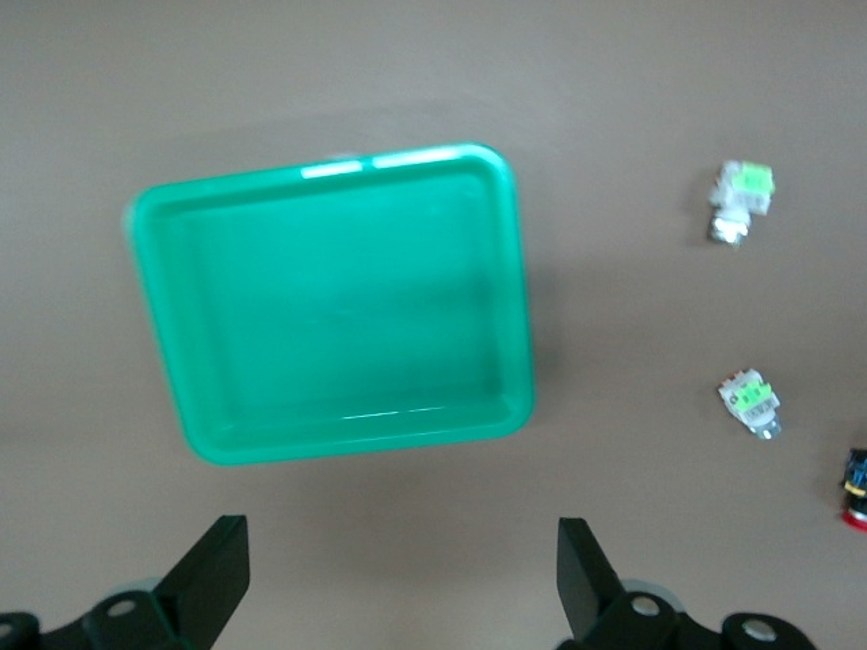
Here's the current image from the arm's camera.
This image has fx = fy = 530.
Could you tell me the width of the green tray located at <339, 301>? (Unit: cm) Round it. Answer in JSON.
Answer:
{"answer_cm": 33}
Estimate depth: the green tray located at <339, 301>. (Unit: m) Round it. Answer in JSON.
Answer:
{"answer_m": 0.49}
